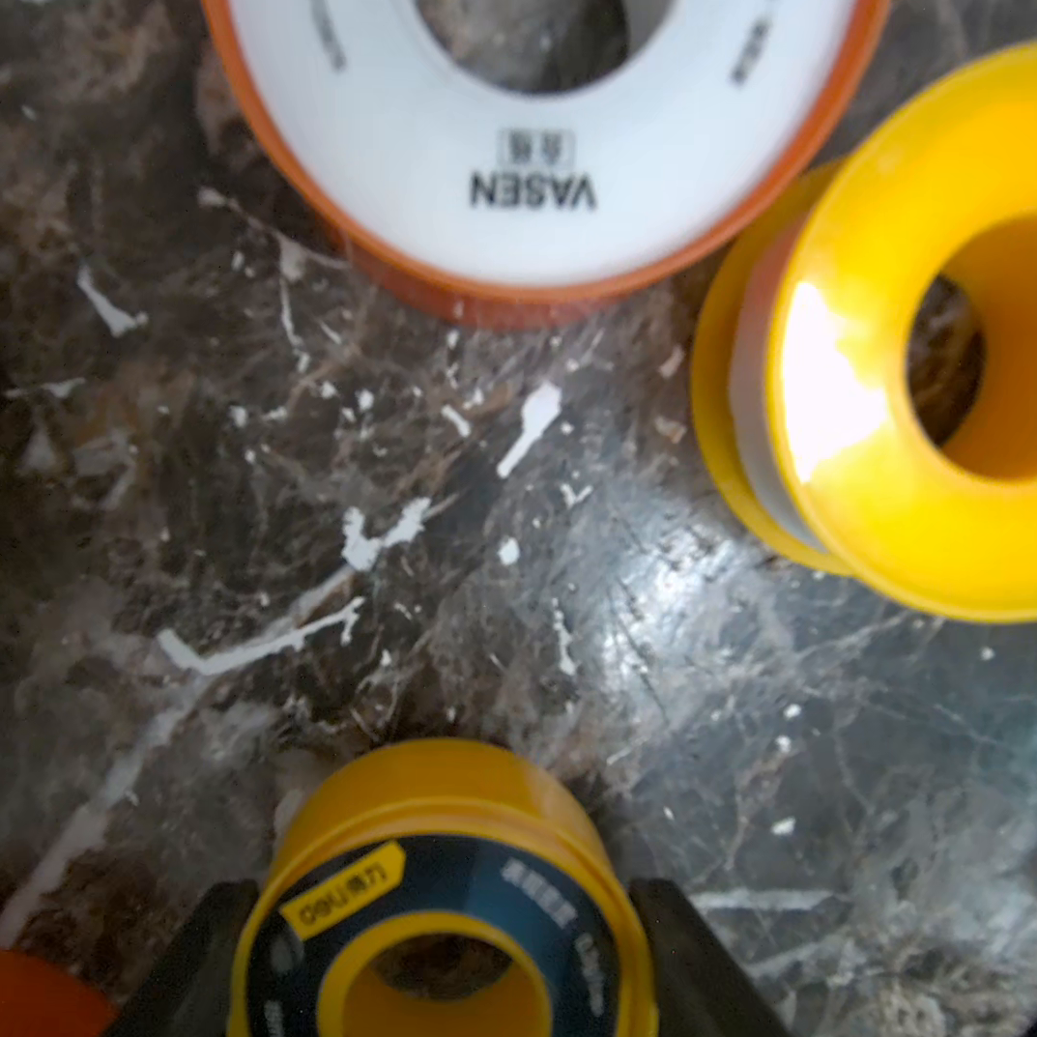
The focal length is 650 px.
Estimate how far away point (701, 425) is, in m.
0.10
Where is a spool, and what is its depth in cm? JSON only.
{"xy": [443, 964], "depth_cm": 11.0}
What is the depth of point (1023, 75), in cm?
6.7
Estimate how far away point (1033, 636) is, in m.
0.10
